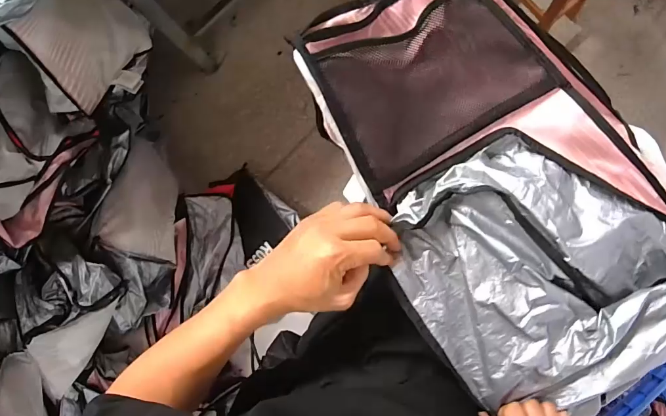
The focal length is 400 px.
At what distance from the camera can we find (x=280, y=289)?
0.365 m

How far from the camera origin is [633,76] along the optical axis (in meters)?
1.030

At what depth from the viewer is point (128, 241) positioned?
2.771ft

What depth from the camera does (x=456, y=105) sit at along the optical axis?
400mm

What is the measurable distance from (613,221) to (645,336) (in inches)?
6.05

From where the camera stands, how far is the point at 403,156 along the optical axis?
0.412 meters

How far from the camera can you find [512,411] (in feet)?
1.263

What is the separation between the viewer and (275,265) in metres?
0.378

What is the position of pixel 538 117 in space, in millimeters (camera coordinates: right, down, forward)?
(216, -95, 379)

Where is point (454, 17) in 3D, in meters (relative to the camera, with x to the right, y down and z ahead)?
(0.129, -0.207, 0.388)

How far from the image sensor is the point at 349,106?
1.265ft

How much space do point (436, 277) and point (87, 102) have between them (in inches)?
26.68

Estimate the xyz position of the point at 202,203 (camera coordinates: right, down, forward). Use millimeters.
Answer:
(-363, -7, 1077)

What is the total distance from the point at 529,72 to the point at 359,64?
0.605 feet

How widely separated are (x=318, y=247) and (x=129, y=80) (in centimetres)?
59.5

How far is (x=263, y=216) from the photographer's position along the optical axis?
1.111m
